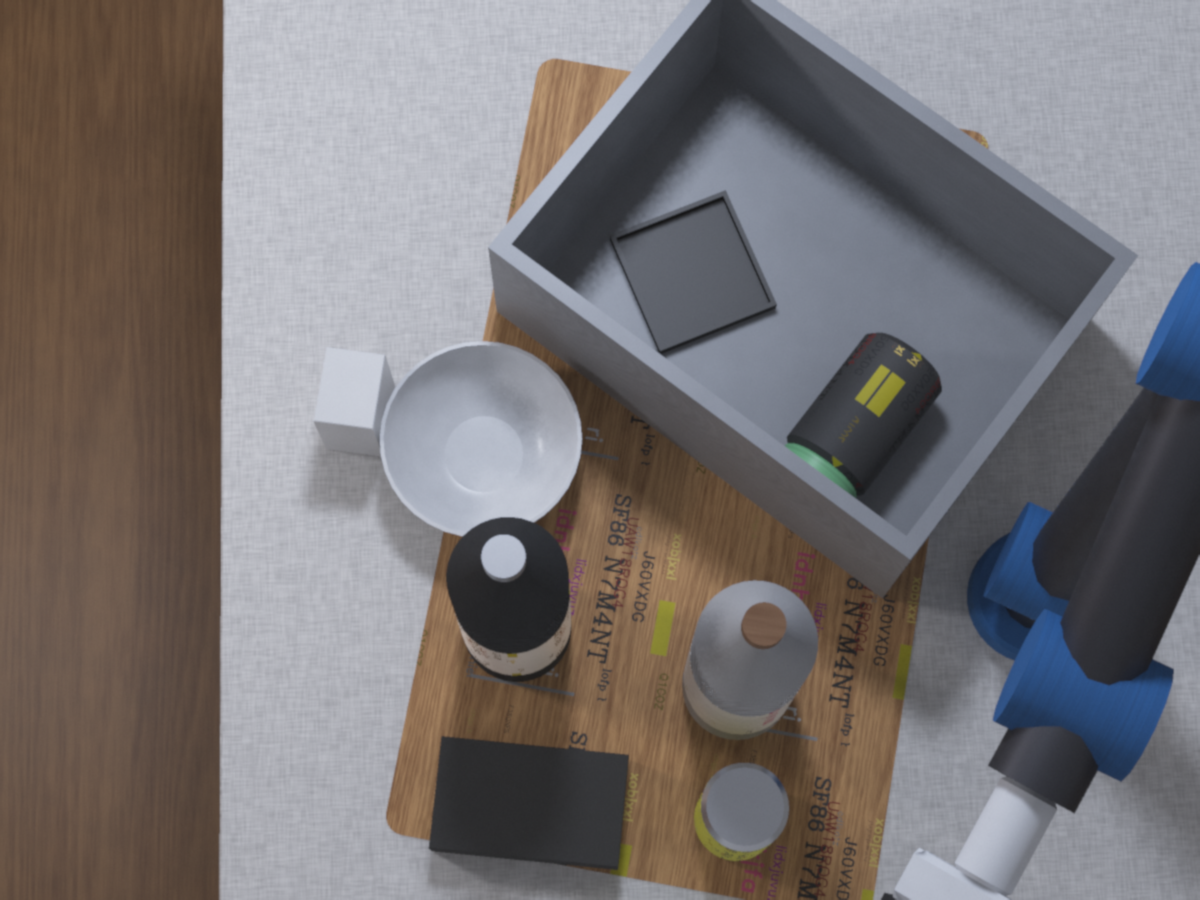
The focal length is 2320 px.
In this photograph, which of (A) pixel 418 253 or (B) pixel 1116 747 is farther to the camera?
(A) pixel 418 253

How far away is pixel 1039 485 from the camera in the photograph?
6.278 ft

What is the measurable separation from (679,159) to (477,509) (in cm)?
34.9

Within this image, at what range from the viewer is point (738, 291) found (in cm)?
194.4

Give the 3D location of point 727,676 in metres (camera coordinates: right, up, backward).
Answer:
(0.089, -0.159, -1.624)

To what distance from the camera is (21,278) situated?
2617mm

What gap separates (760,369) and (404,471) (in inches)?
12.14

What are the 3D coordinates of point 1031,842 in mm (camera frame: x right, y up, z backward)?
(276, -251, -1483)

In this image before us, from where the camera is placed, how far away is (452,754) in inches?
71.77

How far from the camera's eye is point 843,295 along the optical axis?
1947mm

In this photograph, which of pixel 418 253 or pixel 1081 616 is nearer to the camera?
pixel 1081 616

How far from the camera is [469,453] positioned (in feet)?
6.276

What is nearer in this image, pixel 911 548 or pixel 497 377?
pixel 911 548

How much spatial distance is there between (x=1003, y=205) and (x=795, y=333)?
0.210 metres

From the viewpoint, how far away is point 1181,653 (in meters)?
1.881

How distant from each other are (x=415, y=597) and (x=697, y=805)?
0.289m

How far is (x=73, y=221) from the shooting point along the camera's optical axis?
2.633 m
